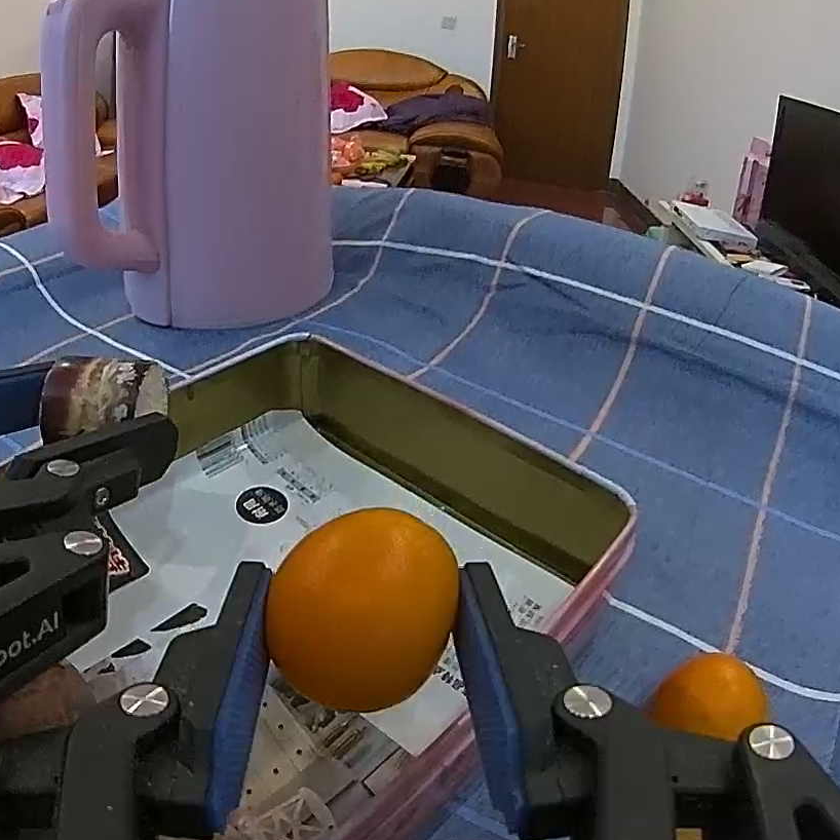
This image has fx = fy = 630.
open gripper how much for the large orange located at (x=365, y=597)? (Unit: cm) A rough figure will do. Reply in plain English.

The large orange located at (x=365, y=597) measures 3 cm across.

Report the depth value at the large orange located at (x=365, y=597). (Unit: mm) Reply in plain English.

Measured from the camera, the large orange located at (x=365, y=597) is 102 mm away.

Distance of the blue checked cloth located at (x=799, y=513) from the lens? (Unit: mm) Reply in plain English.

The camera sees the blue checked cloth located at (x=799, y=513) at a depth of 229 mm.

